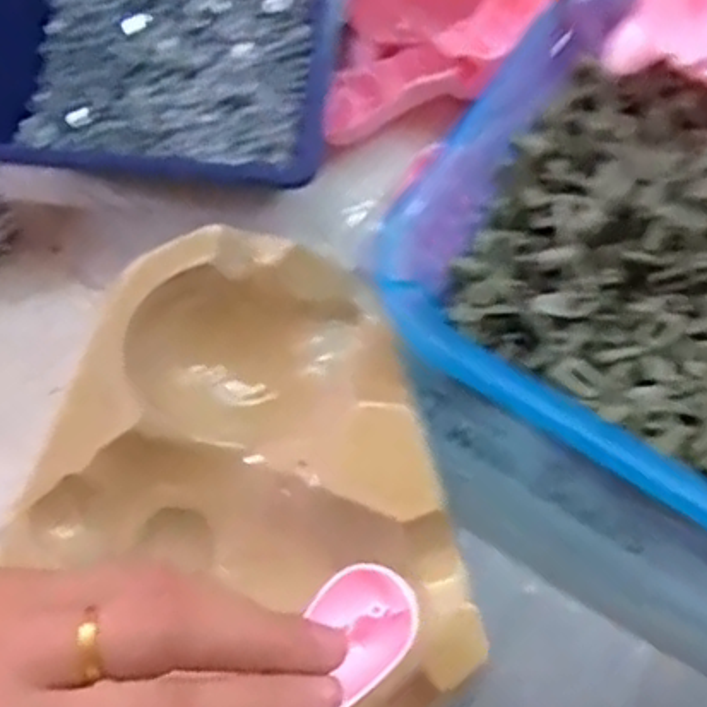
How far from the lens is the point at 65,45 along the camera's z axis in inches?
17.27

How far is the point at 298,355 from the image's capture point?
1.247ft

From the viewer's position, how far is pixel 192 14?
0.435 metres

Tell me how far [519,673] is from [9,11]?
32.6 centimetres

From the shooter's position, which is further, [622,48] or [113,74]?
[113,74]

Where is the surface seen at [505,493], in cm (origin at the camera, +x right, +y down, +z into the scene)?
(6.0, 5.5, 37.9)

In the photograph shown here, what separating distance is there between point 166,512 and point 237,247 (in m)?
0.099

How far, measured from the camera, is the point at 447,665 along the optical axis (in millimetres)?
309

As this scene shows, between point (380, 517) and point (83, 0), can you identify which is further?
point (83, 0)

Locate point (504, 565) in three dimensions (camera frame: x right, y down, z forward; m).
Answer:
(0.058, 0.081, 0.369)

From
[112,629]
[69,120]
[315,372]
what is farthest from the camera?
[69,120]

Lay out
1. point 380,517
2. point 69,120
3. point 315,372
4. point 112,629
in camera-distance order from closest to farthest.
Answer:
point 112,629 < point 380,517 < point 315,372 < point 69,120

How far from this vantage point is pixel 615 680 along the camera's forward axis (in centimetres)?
35.0

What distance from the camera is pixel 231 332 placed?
0.374 m

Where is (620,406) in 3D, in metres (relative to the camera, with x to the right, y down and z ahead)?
(0.100, 0.020, 0.357)

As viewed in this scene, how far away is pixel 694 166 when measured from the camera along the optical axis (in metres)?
0.357

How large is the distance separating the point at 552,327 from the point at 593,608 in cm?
10.8

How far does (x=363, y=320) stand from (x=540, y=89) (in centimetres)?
12.1

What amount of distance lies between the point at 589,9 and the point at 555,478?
0.185m

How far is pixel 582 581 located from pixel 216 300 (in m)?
0.174

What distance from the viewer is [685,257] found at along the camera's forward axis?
36.9 cm

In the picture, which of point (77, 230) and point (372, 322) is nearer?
point (372, 322)

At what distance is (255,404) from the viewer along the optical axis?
0.362m
